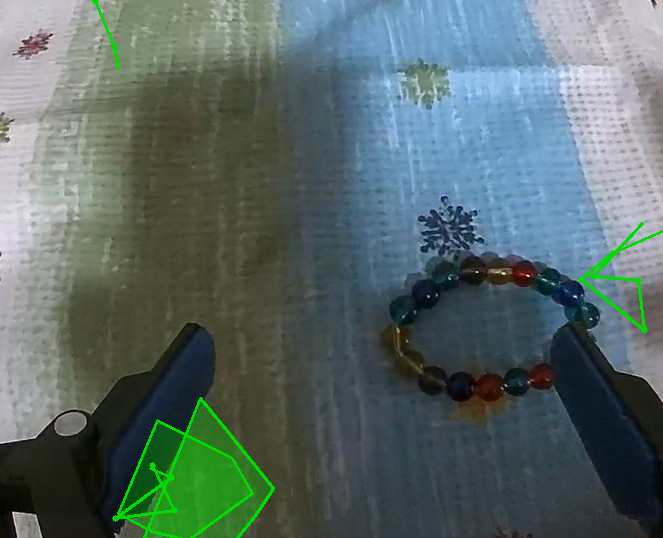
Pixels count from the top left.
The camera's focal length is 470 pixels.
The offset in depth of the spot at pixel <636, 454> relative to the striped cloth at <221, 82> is -11 cm.
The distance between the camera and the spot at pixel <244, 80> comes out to 17 cm.
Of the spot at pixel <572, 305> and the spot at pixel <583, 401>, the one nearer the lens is the spot at pixel <583, 401>.
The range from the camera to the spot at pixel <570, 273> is 15 cm.
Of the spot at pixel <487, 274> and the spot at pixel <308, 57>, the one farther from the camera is the spot at pixel <308, 57>.
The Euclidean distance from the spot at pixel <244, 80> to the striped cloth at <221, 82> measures 1 cm.
